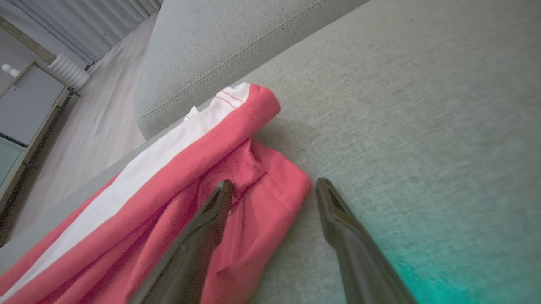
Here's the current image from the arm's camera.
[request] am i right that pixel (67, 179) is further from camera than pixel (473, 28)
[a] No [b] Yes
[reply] b
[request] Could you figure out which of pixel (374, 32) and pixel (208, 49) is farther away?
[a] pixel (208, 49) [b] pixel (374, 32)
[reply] a
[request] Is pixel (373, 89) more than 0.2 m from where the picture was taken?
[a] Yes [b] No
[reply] b
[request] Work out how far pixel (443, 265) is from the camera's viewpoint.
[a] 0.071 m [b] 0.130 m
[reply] a
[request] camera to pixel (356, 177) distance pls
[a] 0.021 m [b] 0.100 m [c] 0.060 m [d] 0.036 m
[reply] b
